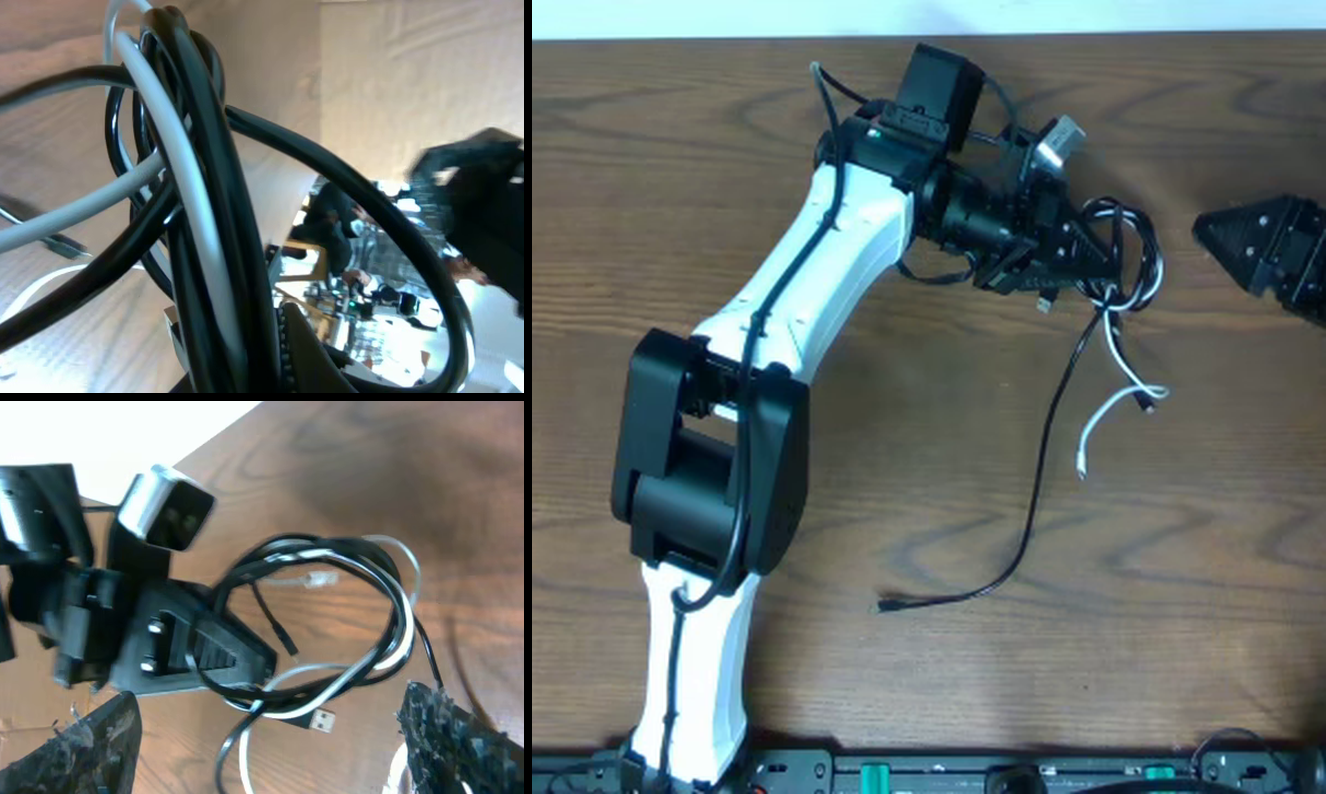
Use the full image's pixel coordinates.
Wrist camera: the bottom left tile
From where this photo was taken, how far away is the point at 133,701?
Close to 3.8 in.
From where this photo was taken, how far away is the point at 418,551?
Close to 12.3 in.
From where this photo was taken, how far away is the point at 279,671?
Close to 16.6 in.
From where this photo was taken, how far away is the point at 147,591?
Close to 7.6 in.
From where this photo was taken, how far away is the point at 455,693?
Close to 10.8 in.
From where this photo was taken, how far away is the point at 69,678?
Close to 7.1 in.
